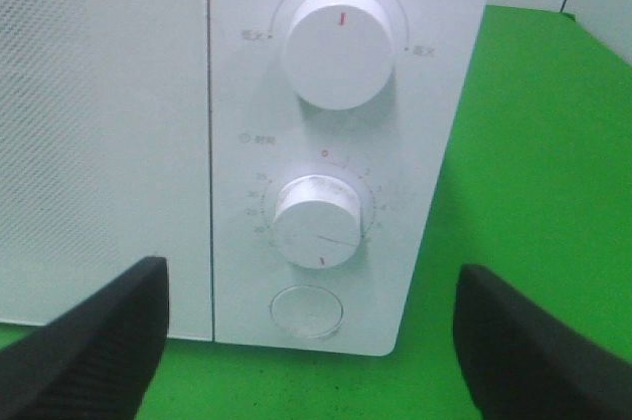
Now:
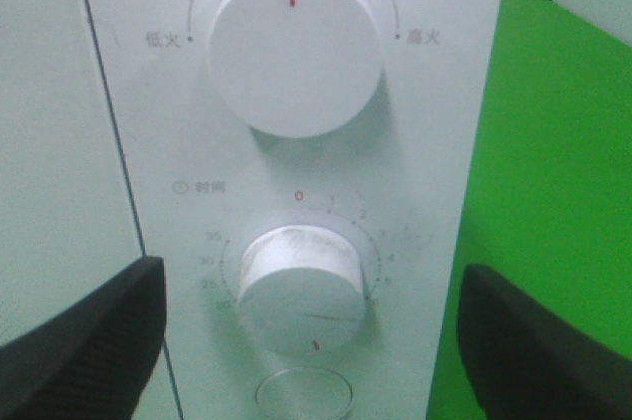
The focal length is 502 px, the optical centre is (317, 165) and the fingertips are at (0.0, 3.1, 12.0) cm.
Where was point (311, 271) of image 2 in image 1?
[327, 204]
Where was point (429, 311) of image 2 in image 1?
[406, 253]
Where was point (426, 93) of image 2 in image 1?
[421, 90]
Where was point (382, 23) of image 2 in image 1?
[397, 40]
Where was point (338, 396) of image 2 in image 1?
[332, 314]
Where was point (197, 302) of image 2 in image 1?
[241, 225]
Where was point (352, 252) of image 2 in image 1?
[356, 199]
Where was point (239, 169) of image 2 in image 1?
[286, 129]
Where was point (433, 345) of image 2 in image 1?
[406, 281]
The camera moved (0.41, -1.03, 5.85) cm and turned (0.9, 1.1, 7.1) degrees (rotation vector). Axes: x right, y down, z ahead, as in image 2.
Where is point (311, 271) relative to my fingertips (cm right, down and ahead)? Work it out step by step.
In image 1: (327, 204)
Lens distortion: small
Without the rotation = (327, 204) rotated by (-0.9, -1.1, -7.1) degrees = (323, 211)
Parallax in y = 211 − 271 = -60 px
Pixels from centre = 211 − 165 = 46 px
Depth = (focal length × move down − pixels from centre × move ahead) / parallax = (502 × (-1.03) − 46 × 5.85) / (-60) = (-517.06 − 269.1) / (-60) = -786.16 / (-60) = 13.1 cm
Right of the camera = (x − centre x) × depth / focal length = (311 − 317) × 13.1 / 502 = -0.2 cm
Down from the camera = (y − centre y) × depth / focal length = (271 − 165) × 13.1 / 502 = 2.8 cm
From the fingertips = (right, down, depth) − fingertips = (-0.2, 2.8, 13.1) − (0.0, 3.1, 12.0) = (-0.2, -0.3, 1.1) cm
Between the fingers? maybe
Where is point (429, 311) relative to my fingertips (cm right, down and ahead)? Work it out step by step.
In image 1: (406, 253)
Lens distortion: small
Without the rotation = (406, 253) rotated by (-0.9, -1.1, -7.1) degrees = (407, 250)
Parallax in y = 250 − 311 = -61 px
Pixels from centre = 250 − 165 = 85 px
Depth = (focal length × move down − pixels from centre × move ahead) / parallax = (502 × (-1.03) − 85 × 5.85) / (-61) = (-517.06 − 497.25) / (-61) = -1014.31 / (-61) = 16.6 cm
Right of the camera = (x − centre x) × depth / focal length = (429 − 317) × 16.6 / 502 = 3.7 cm
Down from the camera = (y − centre y) × depth / focal length = (311 − 165) × 16.6 / 502 = 4.8 cm
From the fingertips = (right, down, depth) − fingertips = (3.7, 4.8, 16.6) − (0.0, 3.1, 12.0) = (3.7, 1.7, 4.6) cm
Between the fingers? no
